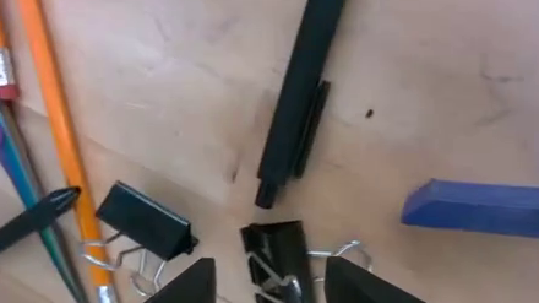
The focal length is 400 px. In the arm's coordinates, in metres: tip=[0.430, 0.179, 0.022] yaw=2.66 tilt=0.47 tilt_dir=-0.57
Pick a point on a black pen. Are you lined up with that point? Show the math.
Black pen: at (298, 91)
Spot straight below the gripper: (301, 255)
Gap right in the picture ≈ -0.004 m
Gap up in the picture ≈ 0.049 m
Picture right, in the arm's axes = (cos(yaw), sin(yaw)) = (cos(2.66), sin(2.66)) = (-0.886, 0.463)
Picture up, in the arm's axes = (-sin(yaw), cos(yaw)) = (-0.463, -0.886)
Move = gap right × picture right + gap up × picture up = -0.004 × (-0.886, 0.463) + 0.049 × (-0.463, -0.886) = (-0.019, -0.045) m
Goal = tip + move = (0.430, 0.179) + (-0.019, -0.045) = (0.411, 0.134) m
Length of the move = √((-0.019)² + (-0.045)²) = 0.049 m
Lined up (within 0.02 m)? 0.049 ≥ 0.02, so no
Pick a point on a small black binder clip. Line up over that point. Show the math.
Small black binder clip: at (277, 274)
Spot straight below the gripper: (301, 255)
Gap right in the picture ≈ -0.006 m
Gap up in the picture ≈ -0.006 m
Picture right, in the arm's axes = (cos(yaw), sin(yaw)) = (cos(2.66), sin(2.66)) = (-0.886, 0.463)
Picture up, in the arm's axes = (-sin(yaw), cos(yaw)) = (-0.463, -0.886)
Move = gap right × picture right + gap up × picture up = -0.006 × (-0.886, 0.463) + (-0.006) × (-0.463, -0.886) = (0.008, 0.003) m
Goal = tip + move = (0.430, 0.179) + (0.008, 0.003) = (0.438, 0.182) m
Length of the move = √(0.008² + 0.003²) = 0.009 m
Lined up before the move (within 0.02 m)? 0.009 < 0.02, so yes
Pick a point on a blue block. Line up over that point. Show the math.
Blue block: at (520, 212)
Spot straight below the gripper: (301, 255)
Gap right in the picture ≈ 0.053 m
Gap up in the picture ≈ 0.024 m
Picture right, in the arm's axes = (cos(yaw), sin(yaw)) = (cos(2.66), sin(2.66)) = (-0.886, 0.463)
Picture up, in the arm's axes = (-sin(yaw), cos(yaw)) = (-0.463, -0.886)
Move = gap right × picture right + gap up × picture up = 0.053 × (-0.886, 0.463) + 0.024 × (-0.463, -0.886) = (-0.058, 0.003) m
Goal = tip + move = (0.430, 0.179) + (-0.058, 0.003) = (0.372, 0.182) m
Length of the move = √((-0.058)² + 0.003²) = 0.058 m
Lined up before the move (within 0.02 m)? 0.058 ≥ 0.02, so no
